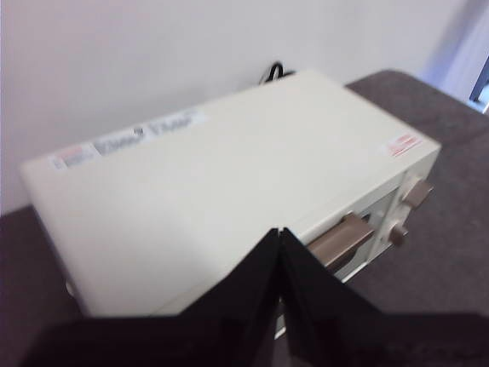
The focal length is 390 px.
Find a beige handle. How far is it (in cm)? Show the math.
Position in the image: (340, 244)
Endpoints: (331, 228), (353, 253)
Size in the image = √((353 - 331)² + (253 - 228)²) = 33 px
Physical size ≈ 2.7 cm
Depth = focal length · physical size / size in the image = 390 · 2.7 / 33 = 31.9 cm
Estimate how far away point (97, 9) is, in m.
0.483
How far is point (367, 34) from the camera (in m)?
0.889
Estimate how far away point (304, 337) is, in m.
0.083
